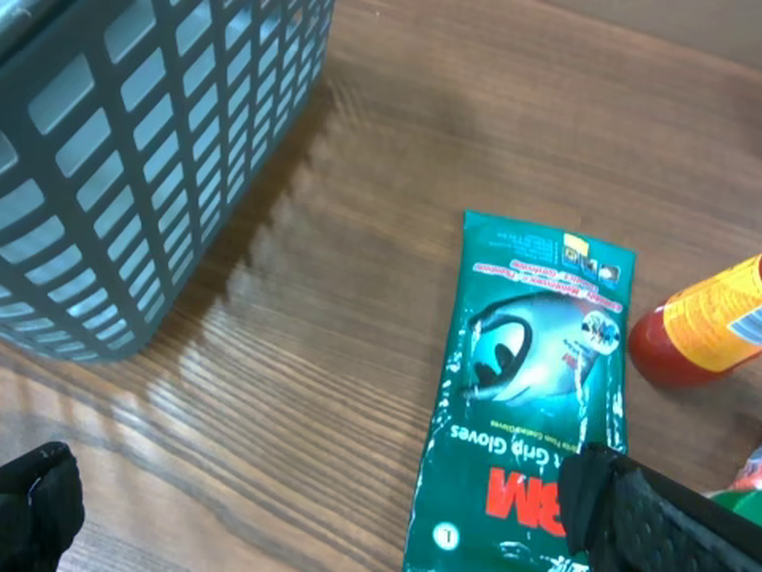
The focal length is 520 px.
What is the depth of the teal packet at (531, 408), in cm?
35.5
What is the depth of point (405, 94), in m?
0.503
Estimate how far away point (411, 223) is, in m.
0.434
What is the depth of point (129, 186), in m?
0.223
